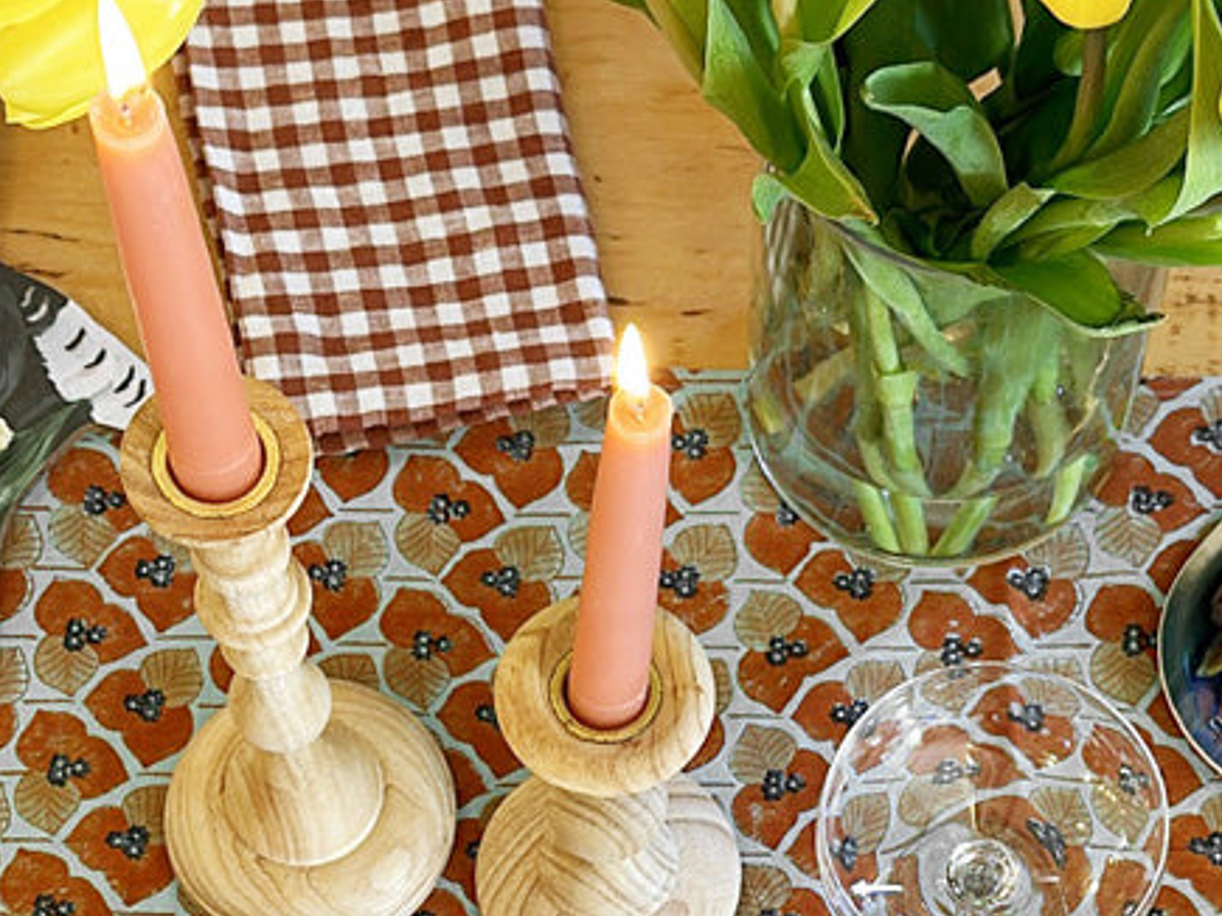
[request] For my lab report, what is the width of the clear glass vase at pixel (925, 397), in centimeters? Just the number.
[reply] 11
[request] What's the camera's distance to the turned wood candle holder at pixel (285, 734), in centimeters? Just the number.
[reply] 97
